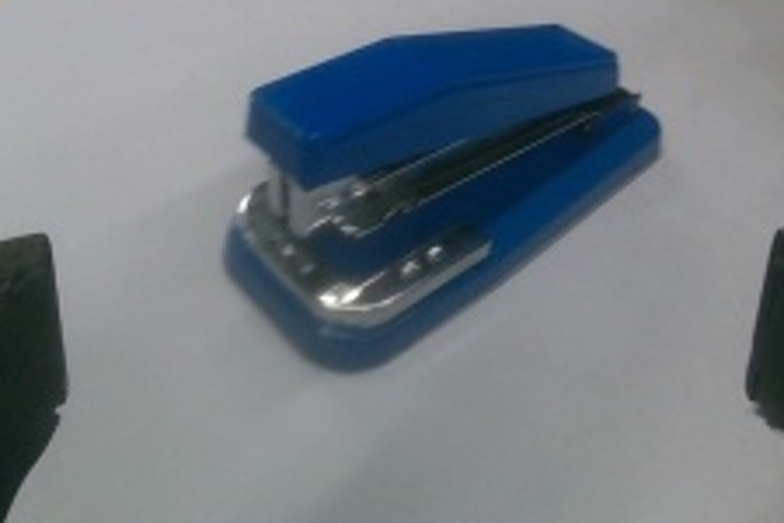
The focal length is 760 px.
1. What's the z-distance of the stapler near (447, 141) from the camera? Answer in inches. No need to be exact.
About 7 inches
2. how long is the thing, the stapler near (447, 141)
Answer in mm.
About 115 millimeters
